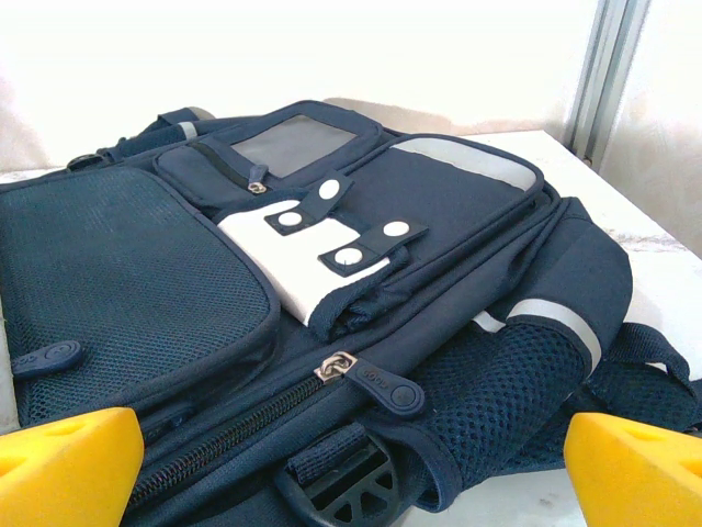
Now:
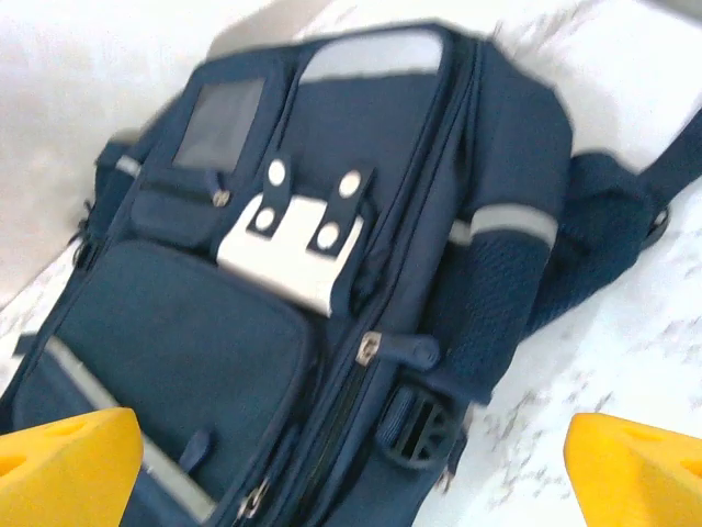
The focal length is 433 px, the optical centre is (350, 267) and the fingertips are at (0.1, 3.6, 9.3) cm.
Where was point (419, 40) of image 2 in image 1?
[517, 165]
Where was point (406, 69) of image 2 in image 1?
[496, 177]
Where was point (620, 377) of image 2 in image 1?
out of view
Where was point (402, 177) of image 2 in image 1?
[451, 247]
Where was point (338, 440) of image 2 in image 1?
[232, 449]
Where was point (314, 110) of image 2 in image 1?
[391, 169]
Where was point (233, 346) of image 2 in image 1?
[180, 287]
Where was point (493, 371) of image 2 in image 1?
[479, 460]
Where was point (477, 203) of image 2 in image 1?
[525, 296]
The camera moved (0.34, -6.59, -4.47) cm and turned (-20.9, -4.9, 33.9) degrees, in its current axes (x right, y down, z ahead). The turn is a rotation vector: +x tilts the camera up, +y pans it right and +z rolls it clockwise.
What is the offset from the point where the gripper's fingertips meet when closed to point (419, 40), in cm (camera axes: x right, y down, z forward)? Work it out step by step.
Match in image 1: (517, 165)
Lens distortion: small
Corrected for the turn = (517, 165) rotated by (20.9, 4.9, -33.9) degrees = (439, -142)
Disparity in y = -142 - 40 = -182 px
Pixels from centre = -142 - 267 = -409 px
Depth = (focal length * move down - pixels from centre * move ahead) / disparity = (433 * (-6.59) - (-409) * (-4.47)) / (-182) = (-2853.47 - 1828.23) / (-182) = -4681.7 / (-182) = 25.7 cm
Right of the camera = (x - centre x) * depth / focal length = (419 - 350) * 25.7 / 433 = 4.1 cm
Down from the camera = (y - centre y) * depth / focal length = (40 - 267) * 25.7 / 433 = -13.5 cm
Offset = (right, down, depth) - fingertips = (4.1, -13.5, 25.7) - (0.1, 3.6, 9.3) = (4.0, -17.1, 16.4) cm
Between the fingers? no
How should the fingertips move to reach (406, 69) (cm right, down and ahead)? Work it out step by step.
Match in image 1: (496, 177)
Lens distortion: small
Corrected for the turn = (496, 177) rotated by (20.9, 4.9, -33.9) degrees = (424, -108)
Disparity in y = -108 - 69 = -177 px
Pixels from centre = -108 - 267 = -375 px
Depth = (focal length * move down - pixels from centre * move ahead) / disparity = (433 * (-6.59) - (-375) * (-4.47)) / (-177) = (-2853.47 - 1676.25) / (-177) = -4529.72 / (-177) = 25.6 cm
Right of the camera = (x - centre x) * depth / focal length = (406 - 350) * 25.6 / 433 = 3.3 cm
Down from the camera = (y - centre y) * depth / focal length = (69 - 267) * 25.6 / 433 = -11.7 cm
Offset = (right, down, depth) - fingertips = (3.3, -11.7, 25.6) - (0.1, 3.6, 9.3) = (3.2, -15.3, 16.3) cm
Between the fingers? no
